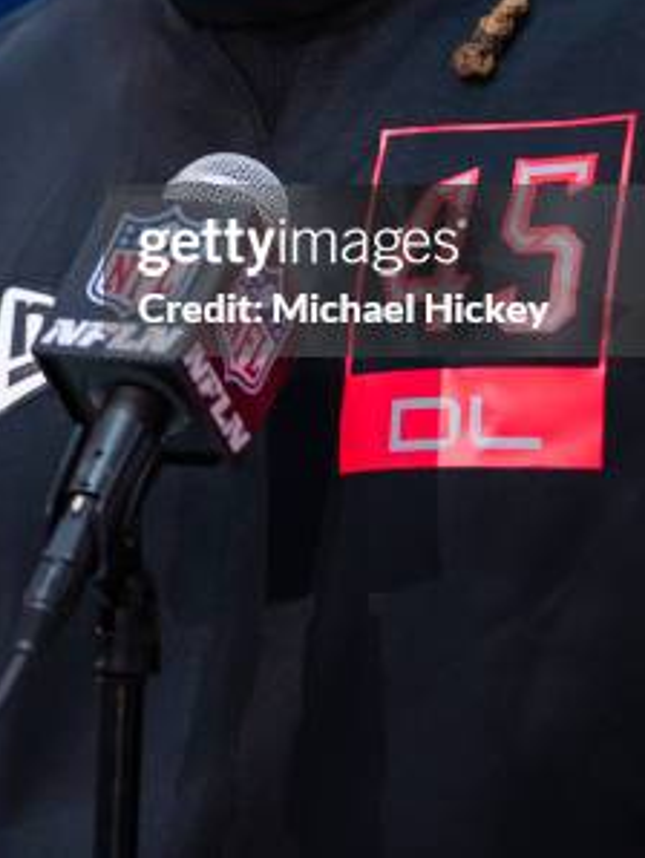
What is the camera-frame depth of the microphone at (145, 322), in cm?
338.2
